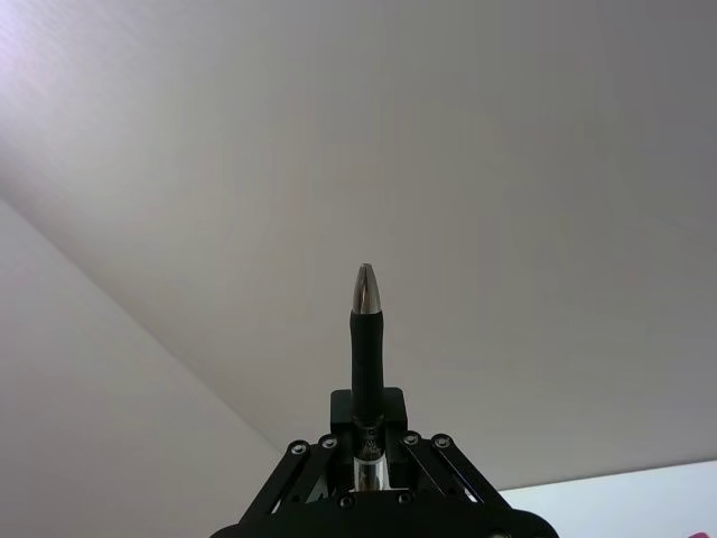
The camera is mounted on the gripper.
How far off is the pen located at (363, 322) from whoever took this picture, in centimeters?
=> roughly 14.6 cm
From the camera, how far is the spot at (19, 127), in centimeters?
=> roughly 56.7 cm
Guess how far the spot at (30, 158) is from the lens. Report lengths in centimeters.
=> roughly 60.5 cm
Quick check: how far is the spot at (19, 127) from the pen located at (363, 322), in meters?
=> roughly 0.641 m
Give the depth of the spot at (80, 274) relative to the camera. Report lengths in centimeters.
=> roughly 77.6 cm
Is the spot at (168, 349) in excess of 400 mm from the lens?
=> yes
